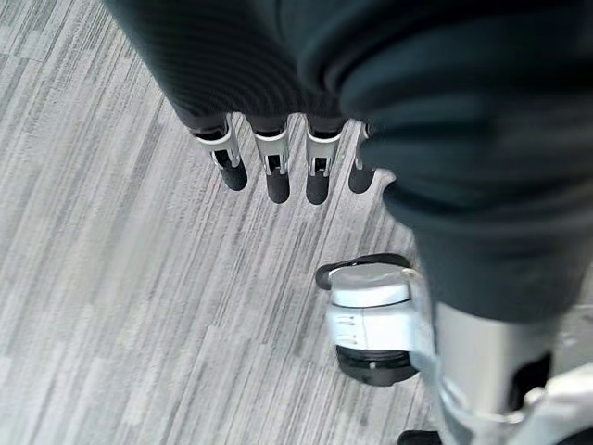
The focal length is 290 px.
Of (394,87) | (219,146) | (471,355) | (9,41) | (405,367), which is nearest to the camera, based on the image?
(394,87)

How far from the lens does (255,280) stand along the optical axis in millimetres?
572

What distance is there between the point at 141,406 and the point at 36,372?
0.235 metres

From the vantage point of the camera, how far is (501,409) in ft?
0.364

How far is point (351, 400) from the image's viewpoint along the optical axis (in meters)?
0.538

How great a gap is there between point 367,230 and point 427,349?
36.5cm

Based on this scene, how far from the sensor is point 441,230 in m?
0.062

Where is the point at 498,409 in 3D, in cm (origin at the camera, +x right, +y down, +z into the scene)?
(7.4, 6.5, 11.1)

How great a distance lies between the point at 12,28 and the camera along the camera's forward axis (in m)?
0.674

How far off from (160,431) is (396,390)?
1.487 feet

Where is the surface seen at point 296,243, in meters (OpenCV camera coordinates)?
(-0.014, 0.007, 0.574)

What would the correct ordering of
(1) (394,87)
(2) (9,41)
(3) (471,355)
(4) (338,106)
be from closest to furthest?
(1) (394,87) < (4) (338,106) < (3) (471,355) < (2) (9,41)

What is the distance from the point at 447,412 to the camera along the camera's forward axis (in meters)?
0.125

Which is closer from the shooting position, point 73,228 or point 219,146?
point 219,146

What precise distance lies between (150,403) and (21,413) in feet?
0.899

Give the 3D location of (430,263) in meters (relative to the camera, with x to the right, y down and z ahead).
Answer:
(0.032, 0.006, 0.073)

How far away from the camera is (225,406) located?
55.3 cm

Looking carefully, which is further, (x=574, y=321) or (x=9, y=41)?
(x=9, y=41)

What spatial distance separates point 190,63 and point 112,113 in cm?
72.6

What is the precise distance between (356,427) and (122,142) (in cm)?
74.1

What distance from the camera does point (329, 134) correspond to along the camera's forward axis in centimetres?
16.3

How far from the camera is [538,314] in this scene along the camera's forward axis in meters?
0.080
